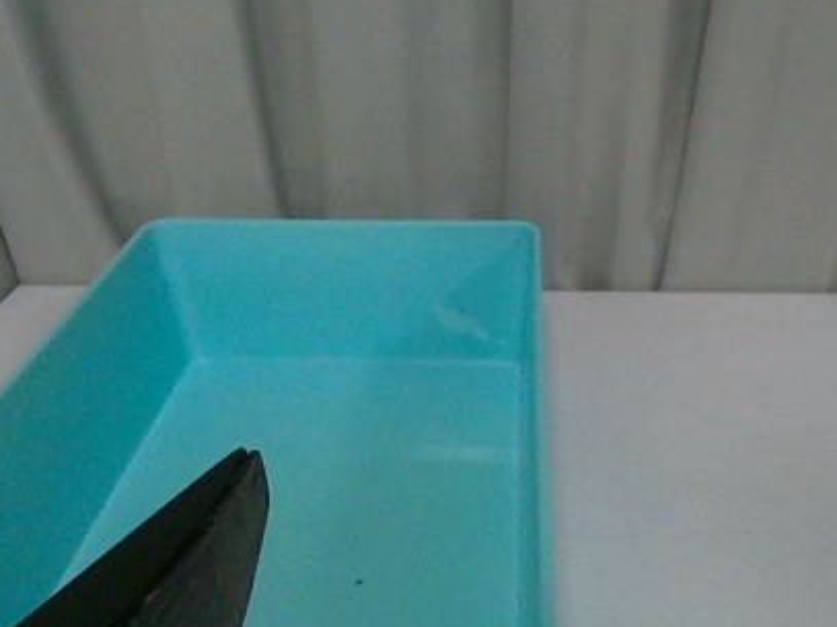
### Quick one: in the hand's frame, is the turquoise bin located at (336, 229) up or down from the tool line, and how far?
down: 6.1 inches

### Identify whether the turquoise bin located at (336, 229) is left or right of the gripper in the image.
left

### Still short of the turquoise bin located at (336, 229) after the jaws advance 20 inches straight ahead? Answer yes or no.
no

